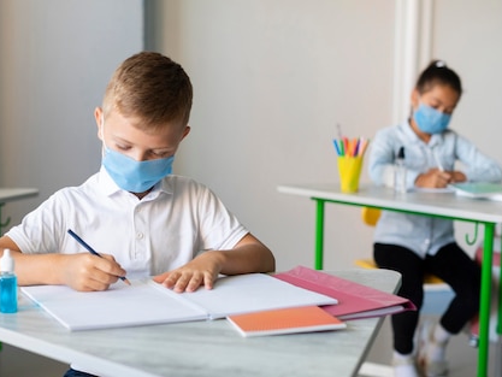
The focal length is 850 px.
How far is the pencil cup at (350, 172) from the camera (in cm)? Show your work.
Opposite edges: (350, 156), (350, 193)
Physical size ≈ 12.6 cm
Size in the image = 193 − 156 = 37 px
Depth = focal length × physical size / size in the image = 850 × 12.6 / 37 = 289.5 cm
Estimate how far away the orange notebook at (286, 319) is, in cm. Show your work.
Opposite edges: (232, 325), (335, 317)
Physical size ≈ 14.7 cm
Size in the image = √((335 − 232)² + (325 − 317)²) = 103 px
Depth = focal length × physical size / size in the image = 850 × 14.7 / 103 = 121.3 cm
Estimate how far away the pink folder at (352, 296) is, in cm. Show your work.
Opposite edges: (273, 274), (395, 313)
Physical size ≈ 20.9 cm
Size in the image = √((395 − 273)² + (313 − 274)²) = 128 px
Depth = focal length × physical size / size in the image = 850 × 20.9 / 128 = 138.8 cm
